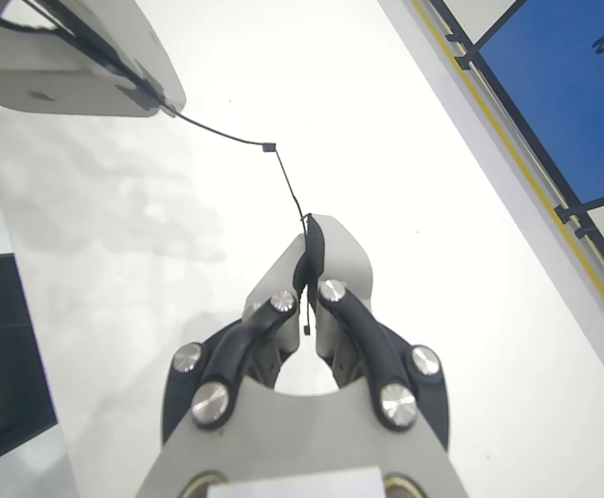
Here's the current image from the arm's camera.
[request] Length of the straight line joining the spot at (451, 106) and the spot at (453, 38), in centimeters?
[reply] Roughly 90.5 cm.
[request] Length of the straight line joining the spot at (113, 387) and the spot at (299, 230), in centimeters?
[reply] Roughly 18.9 cm.
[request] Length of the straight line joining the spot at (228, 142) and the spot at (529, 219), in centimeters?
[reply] Roughly 227.3 cm.
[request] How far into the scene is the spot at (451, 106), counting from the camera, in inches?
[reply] It's roughly 71.3 in from the lens.
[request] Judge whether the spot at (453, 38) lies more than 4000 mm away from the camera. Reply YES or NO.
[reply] NO
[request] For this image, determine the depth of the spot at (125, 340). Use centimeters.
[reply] That's 18.2 cm.
